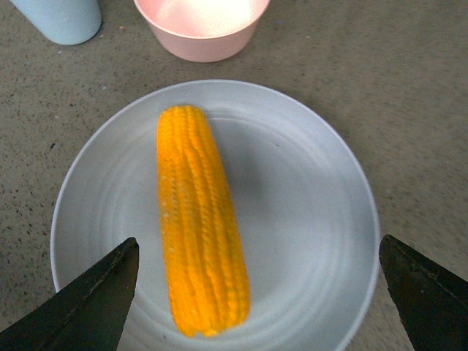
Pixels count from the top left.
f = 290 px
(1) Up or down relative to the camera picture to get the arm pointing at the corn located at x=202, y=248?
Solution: Pointing the TCP at the corn means moving it in the image down.
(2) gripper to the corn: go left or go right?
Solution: The corn lies to the gripper's left.
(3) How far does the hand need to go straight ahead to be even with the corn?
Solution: Ignoring sideways offset, the corn is ahead of the fingertips along the gripper's axis by 5.3 centimetres.
